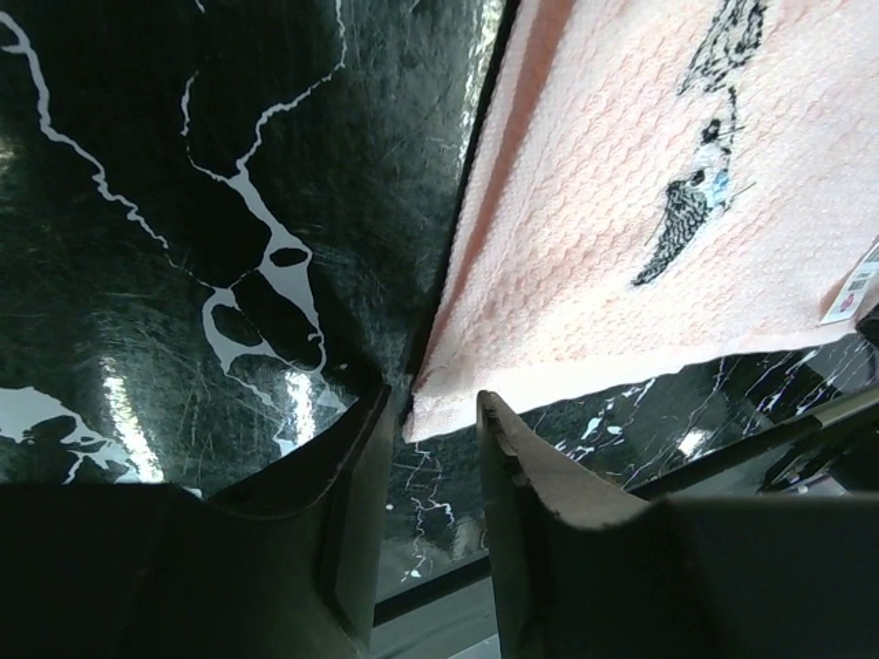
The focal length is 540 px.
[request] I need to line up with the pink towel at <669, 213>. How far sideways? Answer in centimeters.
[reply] Best guess: 6.4cm right.
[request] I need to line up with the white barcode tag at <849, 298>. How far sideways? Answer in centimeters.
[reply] Best guess: 18.4cm right.
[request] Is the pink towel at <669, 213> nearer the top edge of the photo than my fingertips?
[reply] Yes.
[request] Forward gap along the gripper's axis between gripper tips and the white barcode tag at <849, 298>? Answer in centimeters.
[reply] Close to 8.5cm.
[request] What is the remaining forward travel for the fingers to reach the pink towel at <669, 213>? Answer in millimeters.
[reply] Around 39mm to go.
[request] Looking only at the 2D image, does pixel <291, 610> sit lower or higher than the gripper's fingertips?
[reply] Pixel <291, 610> is lower in the 2D image.
